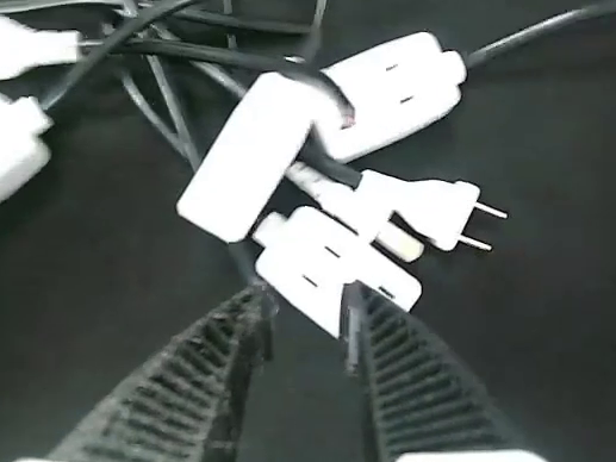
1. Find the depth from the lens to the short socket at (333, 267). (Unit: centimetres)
~18 cm.
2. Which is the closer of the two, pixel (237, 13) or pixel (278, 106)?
Pixel (278, 106).
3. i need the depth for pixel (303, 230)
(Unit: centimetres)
~18 cm.
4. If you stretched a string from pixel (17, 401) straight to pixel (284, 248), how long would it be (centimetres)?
~11 cm.
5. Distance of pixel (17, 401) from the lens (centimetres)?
~19 cm.
